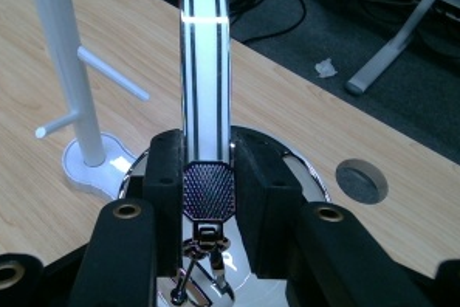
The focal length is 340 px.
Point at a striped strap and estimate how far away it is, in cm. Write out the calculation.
Pixel: (206, 79)
Endpoints: (181, 72), (230, 72)
Size in the image = 230 - 181 = 49 px
True size ~ 1.5 cm
Distance = focal length * true size / size in the image = 340 * 1.5 / 49 = 10.4 cm
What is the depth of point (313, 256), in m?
0.065
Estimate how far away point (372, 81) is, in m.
1.294
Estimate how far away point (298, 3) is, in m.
1.591
